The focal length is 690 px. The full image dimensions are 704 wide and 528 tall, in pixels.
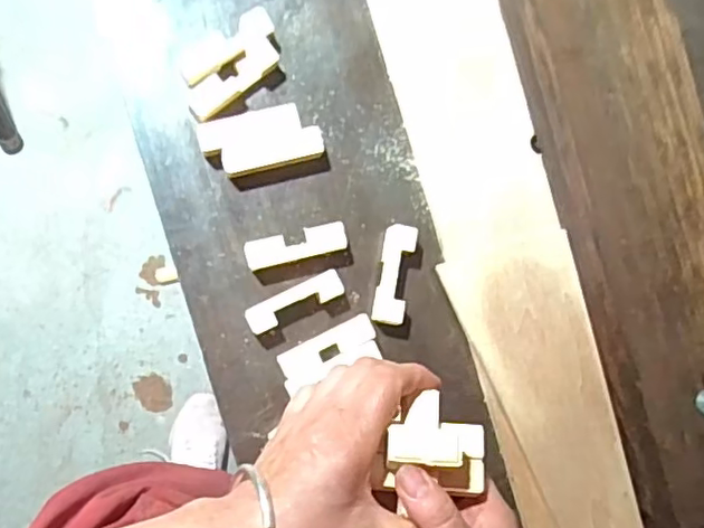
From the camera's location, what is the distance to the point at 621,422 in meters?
0.577

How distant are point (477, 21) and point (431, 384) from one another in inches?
13.08

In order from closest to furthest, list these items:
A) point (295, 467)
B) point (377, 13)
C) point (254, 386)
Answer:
point (295, 467) → point (254, 386) → point (377, 13)

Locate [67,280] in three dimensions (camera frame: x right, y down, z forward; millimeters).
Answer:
(-522, 30, 1224)

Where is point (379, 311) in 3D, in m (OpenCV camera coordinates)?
(0.021, 0.039, 0.553)

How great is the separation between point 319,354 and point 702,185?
1.091 ft

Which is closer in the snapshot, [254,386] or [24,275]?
[254,386]

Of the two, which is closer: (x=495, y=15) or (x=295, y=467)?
(x=295, y=467)

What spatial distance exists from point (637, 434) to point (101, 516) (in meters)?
0.428

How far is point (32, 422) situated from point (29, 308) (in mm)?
209

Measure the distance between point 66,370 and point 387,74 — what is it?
911 mm

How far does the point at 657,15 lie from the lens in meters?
0.579

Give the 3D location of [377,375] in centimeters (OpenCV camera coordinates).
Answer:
(1.4, 6.6, 39.7)

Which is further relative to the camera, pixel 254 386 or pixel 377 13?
pixel 377 13

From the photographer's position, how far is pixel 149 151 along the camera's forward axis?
530 mm

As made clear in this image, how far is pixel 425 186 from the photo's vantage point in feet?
1.897

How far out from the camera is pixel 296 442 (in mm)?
382

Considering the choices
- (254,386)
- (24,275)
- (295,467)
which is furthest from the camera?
(24,275)

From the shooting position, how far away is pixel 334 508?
1.182ft

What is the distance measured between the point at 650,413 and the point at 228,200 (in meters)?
0.372

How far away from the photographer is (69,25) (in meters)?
1.240

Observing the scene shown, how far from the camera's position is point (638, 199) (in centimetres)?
56.4

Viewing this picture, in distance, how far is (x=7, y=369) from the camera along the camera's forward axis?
1.191 m
